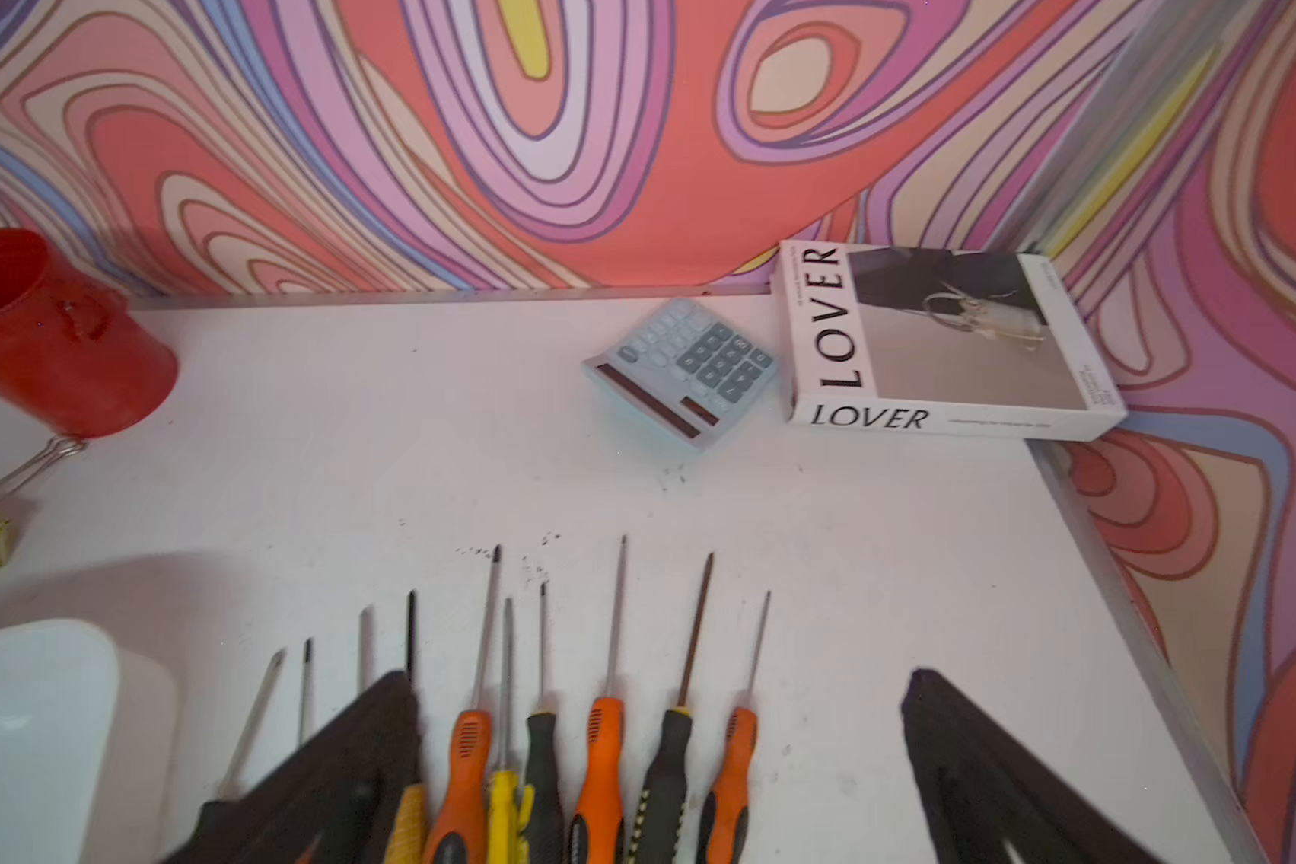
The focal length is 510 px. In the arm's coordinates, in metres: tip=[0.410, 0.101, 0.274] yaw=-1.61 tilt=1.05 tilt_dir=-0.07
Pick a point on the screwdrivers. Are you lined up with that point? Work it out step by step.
Screwdrivers: pixel (600, 766)
Spot straight below the gripper: (649, 751)
Offset right in the image ≈ -0.028 m
Offset up in the image ≈ -0.008 m
Image right, in the arm's axes = (cos(yaw), sin(yaw)) = (cos(-1.61), sin(-1.61)) = (-0.039, -0.999)
Image up, in the arm's axes = (-sin(yaw), cos(yaw)) = (0.999, -0.039)
Move = offset right * image right + offset up * image up = -0.028 * (-0.039, -0.999) + (-0.008) * (0.999, -0.039) = (-0.007, 0.028) m
Target = tip + move = (0.410, 0.101) + (-0.007, 0.028) = (0.403, 0.129) m
Distance to move = sqrt((-0.007)^2 + 0.028^2) = 0.029 m
Lined up (within 0.02 m)? 0.029 >= 0.02, so no
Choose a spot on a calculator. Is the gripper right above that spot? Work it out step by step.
Calculator: pixel (683, 371)
Spot straight below the gripper: (649, 751)
Offset right in the image ≈ 0.020 m
Offset up in the image ≈ 0.257 m
Image right, in the arm's axes = (cos(yaw), sin(yaw)) = (cos(-1.61), sin(-1.61)) = (-0.039, -0.999)
Image up, in the arm's axes = (-sin(yaw), cos(yaw)) = (0.999, -0.039)
Move = offset right * image right + offset up * image up = 0.020 * (-0.039, -0.999) + 0.257 * (0.999, -0.039) = (0.256, -0.030) m
Target = tip + move = (0.410, 0.101) + (0.256, -0.030) = (0.666, 0.071) m
Distance to move = sqrt(0.256^2 + (-0.030)^2) = 0.258 m
Lined up (within 0.02 m)? 0.258 >= 0.02, so no
